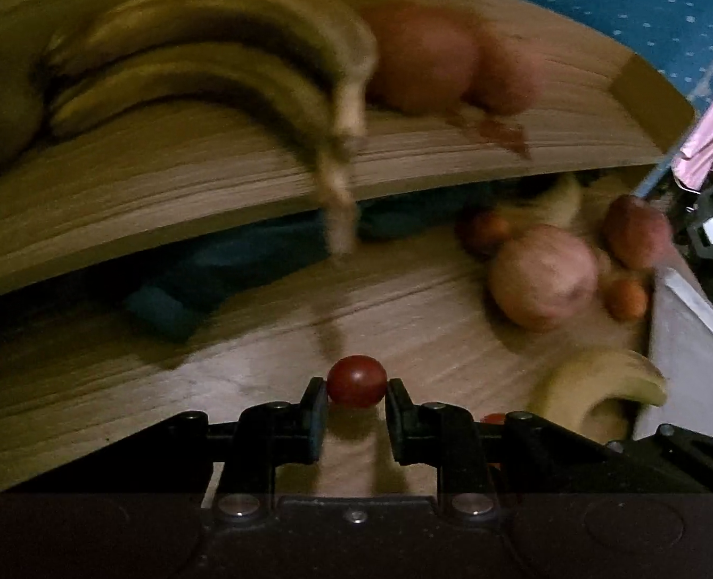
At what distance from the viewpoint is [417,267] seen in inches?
9.29

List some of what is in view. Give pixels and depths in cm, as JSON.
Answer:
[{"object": "banana", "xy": [597, 390], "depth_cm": 18.8}, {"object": "small red cherry tomato", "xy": [356, 381], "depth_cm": 15.0}, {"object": "dark cloth", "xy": [182, 300], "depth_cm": 15.6}, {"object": "metal tray", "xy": [693, 353], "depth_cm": 27.1}]

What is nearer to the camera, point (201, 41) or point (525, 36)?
point (201, 41)

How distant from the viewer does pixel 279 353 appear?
18.9cm

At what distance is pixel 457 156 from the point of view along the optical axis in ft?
0.644

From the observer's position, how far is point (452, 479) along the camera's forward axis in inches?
2.75

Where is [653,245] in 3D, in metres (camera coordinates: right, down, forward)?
(0.242, -0.037, 0.258)

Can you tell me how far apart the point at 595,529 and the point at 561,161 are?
24.2 cm

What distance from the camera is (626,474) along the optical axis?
6.1cm

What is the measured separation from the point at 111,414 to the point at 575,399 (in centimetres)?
23.0

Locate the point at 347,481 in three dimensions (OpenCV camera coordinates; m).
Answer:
(-0.004, 0.086, 0.165)

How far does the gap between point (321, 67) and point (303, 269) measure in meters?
0.108

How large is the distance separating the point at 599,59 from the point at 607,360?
0.311 m

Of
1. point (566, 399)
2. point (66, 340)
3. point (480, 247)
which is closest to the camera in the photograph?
point (66, 340)

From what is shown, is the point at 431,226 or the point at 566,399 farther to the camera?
the point at 431,226

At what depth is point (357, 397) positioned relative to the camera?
15.0 centimetres

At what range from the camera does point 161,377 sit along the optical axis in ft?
0.548

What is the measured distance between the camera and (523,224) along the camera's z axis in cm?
25.5
